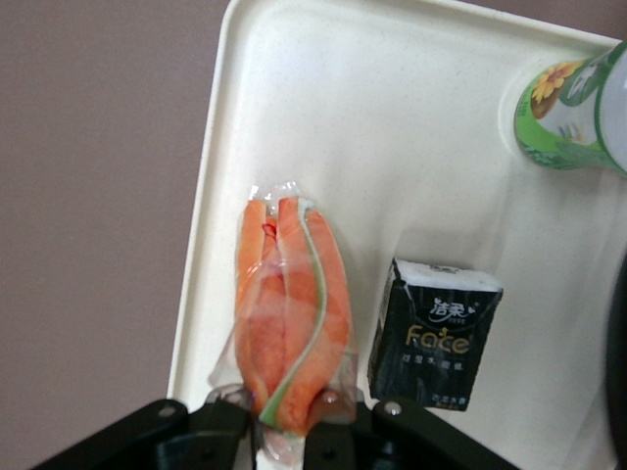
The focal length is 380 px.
Question: Tell me the distance from the viewpoint to the sandwich at (292, 323). Measure in metres.
Answer: about 0.129 metres

Question: Which object has the greater depth, the black tissue pack at (434, 333) or the green cup at (573, 109)?
Answer: the black tissue pack

Question: How far away does the spot at pixel (294, 93) sit from the point where this was shot in metres?
Answer: about 0.187 metres

Question: For the spot at pixel (387, 231) and the spot at pixel (348, 322), how much farther from the camera is the first in metres?
Answer: about 0.069 metres

Question: Find the distance between the spot at pixel (527, 411) and the camera. Measure in metres.
Answer: about 0.226 metres

Question: Check whether the distance from the camera to the spot at pixel (281, 37) is below 0.4 metres. True or false?
Answer: true

